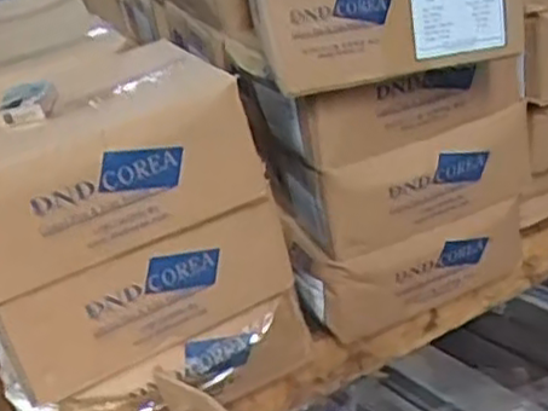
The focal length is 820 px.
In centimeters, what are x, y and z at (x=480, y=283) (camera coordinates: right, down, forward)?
(29.6, 11.2, 115.9)

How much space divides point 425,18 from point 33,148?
0.409 m

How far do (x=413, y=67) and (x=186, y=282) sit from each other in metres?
0.334

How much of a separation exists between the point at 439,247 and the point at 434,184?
0.325 feet

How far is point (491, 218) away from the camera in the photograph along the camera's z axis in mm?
1084

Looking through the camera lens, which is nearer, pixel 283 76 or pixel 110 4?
pixel 283 76

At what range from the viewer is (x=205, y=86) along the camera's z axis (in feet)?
2.676

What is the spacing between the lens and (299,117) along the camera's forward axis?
35.81 inches

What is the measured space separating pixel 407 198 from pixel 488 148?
5.75 inches

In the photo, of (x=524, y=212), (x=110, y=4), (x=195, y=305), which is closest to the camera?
(x=195, y=305)

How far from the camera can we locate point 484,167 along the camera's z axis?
3.406 ft

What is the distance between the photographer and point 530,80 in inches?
40.77

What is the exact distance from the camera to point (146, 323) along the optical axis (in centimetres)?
90.3

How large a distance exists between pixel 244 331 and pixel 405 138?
0.962 feet

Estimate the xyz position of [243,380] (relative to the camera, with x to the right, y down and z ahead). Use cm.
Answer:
(-3.4, 20.6, 99.8)

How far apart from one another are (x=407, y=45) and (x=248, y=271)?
1.025 feet

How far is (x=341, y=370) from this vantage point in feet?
3.630

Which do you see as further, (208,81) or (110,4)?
(110,4)

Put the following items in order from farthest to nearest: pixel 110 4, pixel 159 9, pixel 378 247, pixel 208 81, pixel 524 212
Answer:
pixel 110 4, pixel 159 9, pixel 524 212, pixel 378 247, pixel 208 81

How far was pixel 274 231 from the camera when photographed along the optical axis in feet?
3.101

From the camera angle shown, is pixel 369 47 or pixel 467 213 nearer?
pixel 369 47

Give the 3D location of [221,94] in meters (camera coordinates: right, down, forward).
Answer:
(-0.051, -0.110, 0.821)

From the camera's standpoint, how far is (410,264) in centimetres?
104.5
